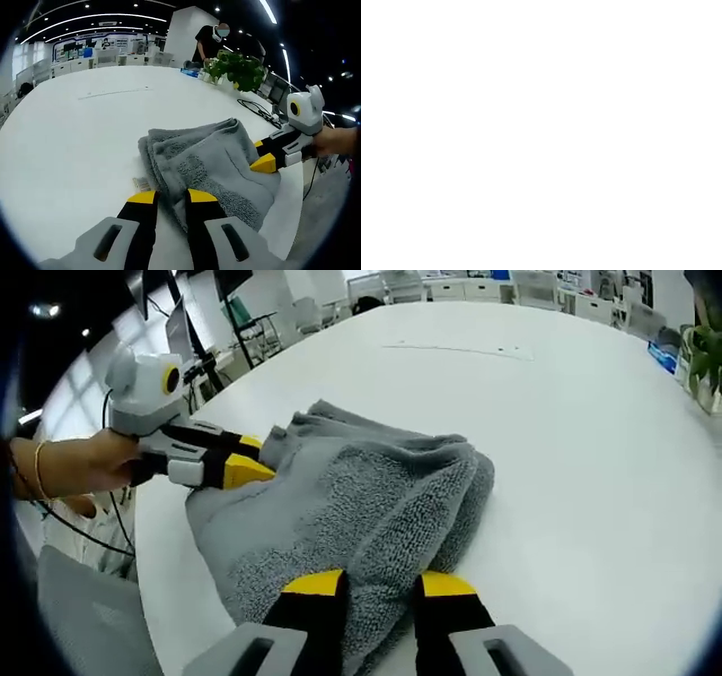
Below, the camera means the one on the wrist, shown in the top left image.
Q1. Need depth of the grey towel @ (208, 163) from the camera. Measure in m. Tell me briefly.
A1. 0.131 metres or so.

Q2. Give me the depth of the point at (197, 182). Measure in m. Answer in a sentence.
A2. That's 0.120 metres.

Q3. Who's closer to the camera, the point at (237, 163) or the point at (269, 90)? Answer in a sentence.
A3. It looks like the point at (237, 163) is nearer.

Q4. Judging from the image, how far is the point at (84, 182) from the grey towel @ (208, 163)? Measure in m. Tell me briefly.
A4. roughly 0.155 metres

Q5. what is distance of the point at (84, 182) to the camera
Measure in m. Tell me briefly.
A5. About 0.108 metres.

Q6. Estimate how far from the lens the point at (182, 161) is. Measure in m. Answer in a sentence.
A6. The point at (182, 161) sits about 0.129 metres away.

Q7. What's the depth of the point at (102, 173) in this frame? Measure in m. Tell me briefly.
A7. Somewhere near 0.125 metres.

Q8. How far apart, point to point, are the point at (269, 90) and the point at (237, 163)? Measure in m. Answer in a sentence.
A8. It comes to 6.705 metres.

